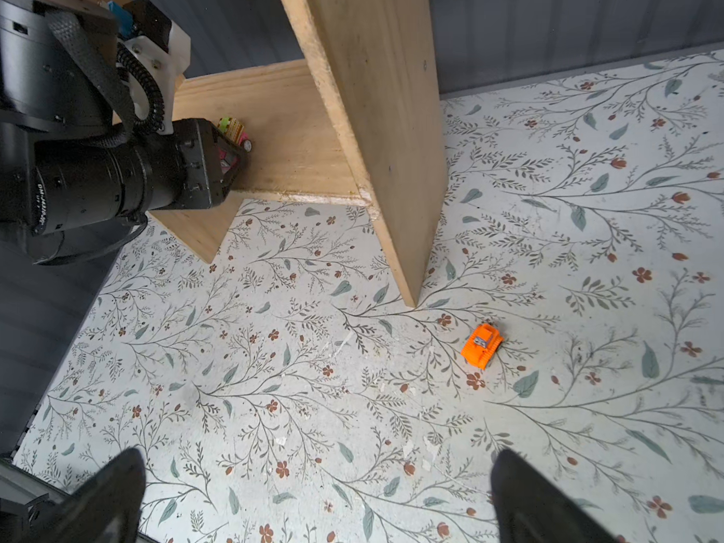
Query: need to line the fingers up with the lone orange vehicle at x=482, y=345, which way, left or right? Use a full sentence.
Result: Relative to the gripper, the lone orange vehicle at x=482, y=345 is on the right.
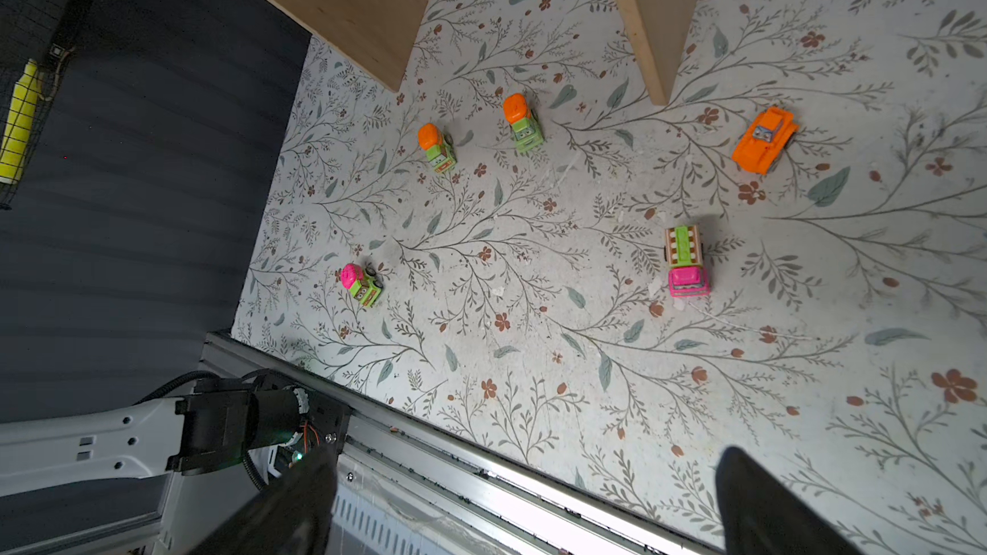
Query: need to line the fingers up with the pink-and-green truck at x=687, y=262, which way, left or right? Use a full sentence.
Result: Relative to the gripper, the pink-and-green truck at x=687, y=262 is on the right.
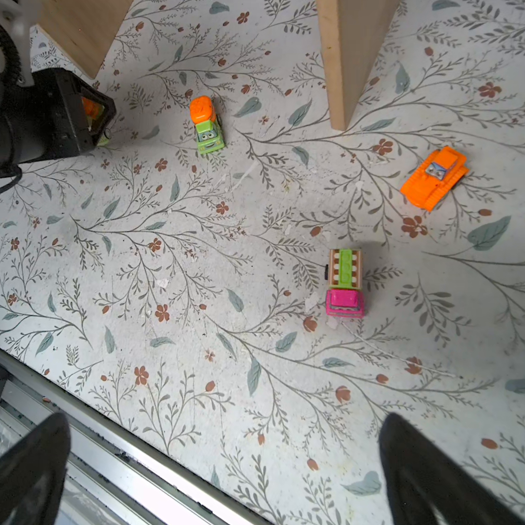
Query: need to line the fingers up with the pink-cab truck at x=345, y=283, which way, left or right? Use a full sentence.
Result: Relative to the gripper, the pink-cab truck at x=345, y=283 is on the right.
